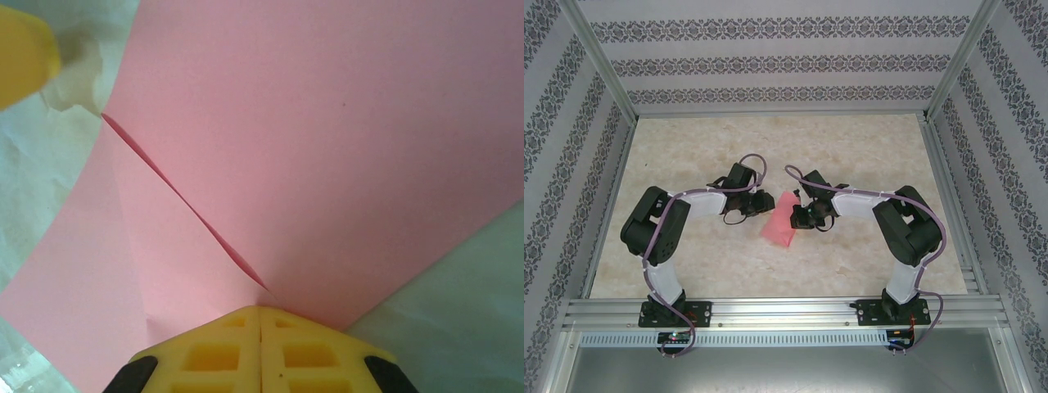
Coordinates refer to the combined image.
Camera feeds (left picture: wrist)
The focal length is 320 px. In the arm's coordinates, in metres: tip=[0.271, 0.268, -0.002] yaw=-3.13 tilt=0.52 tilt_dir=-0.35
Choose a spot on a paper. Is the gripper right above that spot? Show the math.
Paper: pixel (328, 148)
Where the gripper would land: (264, 321)
Error right in the picture: about 0.018 m
Error up in the picture: about 0.052 m
Picture right, in the arm's axes = (cos(yaw), sin(yaw)) = (cos(-3.13), sin(-3.13)) = (-1.000, -0.012)
Picture up, in the arm's axes = (-sin(yaw), cos(yaw)) = (0.012, -1.000)
Move = error right * picture right + error up * picture up = 0.018 * (-1.000, -0.012) + 0.052 * (0.012, -1.000) = (-0.017, -0.052) m
Target = tip + move = (0.271, 0.268) + (-0.017, -0.052) = (0.254, 0.216) m
Length of the move = sqrt((-0.017)^2 + (-0.052)^2) = 0.055 m
Lined up (within 0.02 m)? 0.055 >= 0.02, so no
